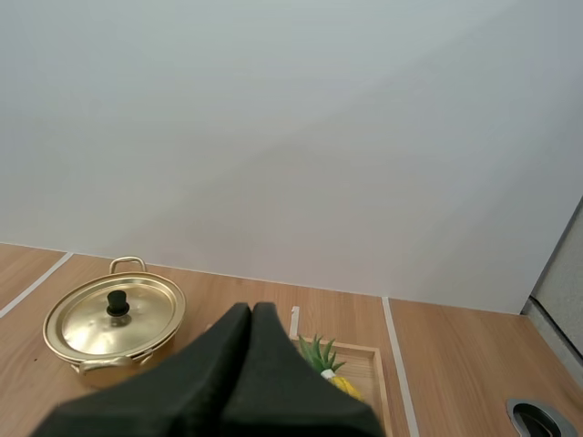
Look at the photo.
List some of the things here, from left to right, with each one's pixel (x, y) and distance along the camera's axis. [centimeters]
- gold pot with lid: [113, 328], 43.7 cm
- toy pineapple: [322, 361], 44.0 cm
- wooden tray: [363, 367], 50.5 cm

